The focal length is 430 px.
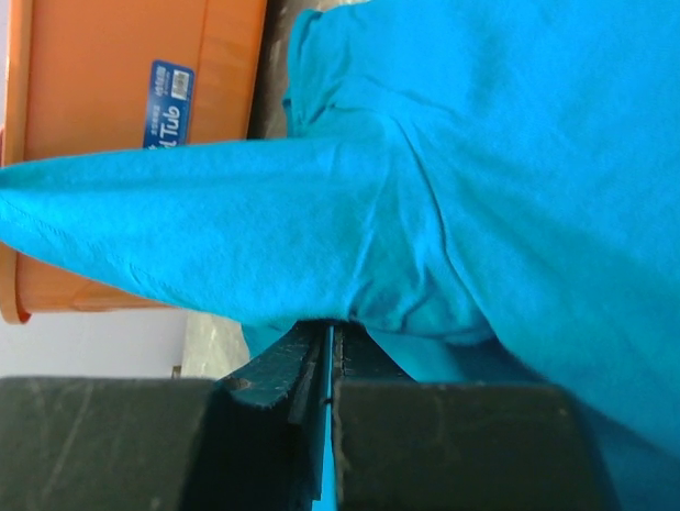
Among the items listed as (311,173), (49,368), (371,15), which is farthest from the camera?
(49,368)

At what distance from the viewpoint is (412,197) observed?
0.415 feet

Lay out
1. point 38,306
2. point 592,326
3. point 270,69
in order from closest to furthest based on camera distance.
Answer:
point 592,326, point 38,306, point 270,69

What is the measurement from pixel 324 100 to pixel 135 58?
155 millimetres

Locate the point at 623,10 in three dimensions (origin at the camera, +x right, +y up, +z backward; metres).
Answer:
(0.062, 0.054, -0.092)

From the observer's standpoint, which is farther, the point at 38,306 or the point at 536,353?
the point at 38,306

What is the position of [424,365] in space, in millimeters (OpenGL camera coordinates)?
(27, -34, -135)

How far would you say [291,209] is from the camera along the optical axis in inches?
5.33

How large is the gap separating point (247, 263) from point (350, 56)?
0.127 meters

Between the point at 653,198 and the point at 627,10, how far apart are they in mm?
43

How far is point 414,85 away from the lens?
153 millimetres

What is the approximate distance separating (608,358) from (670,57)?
0.063 metres

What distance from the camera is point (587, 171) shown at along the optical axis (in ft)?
0.316

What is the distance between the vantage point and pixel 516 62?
0.116m

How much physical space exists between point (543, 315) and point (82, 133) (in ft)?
0.987

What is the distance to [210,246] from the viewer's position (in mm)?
138

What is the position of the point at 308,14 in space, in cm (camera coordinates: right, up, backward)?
(-1.8, 13.8, -24.6)

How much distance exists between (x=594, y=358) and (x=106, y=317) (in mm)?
704

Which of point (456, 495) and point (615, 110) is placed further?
point (615, 110)

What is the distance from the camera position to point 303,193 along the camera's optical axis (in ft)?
0.452

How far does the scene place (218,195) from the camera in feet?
0.474

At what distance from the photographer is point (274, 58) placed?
352 millimetres

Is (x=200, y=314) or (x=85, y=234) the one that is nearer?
(x=85, y=234)
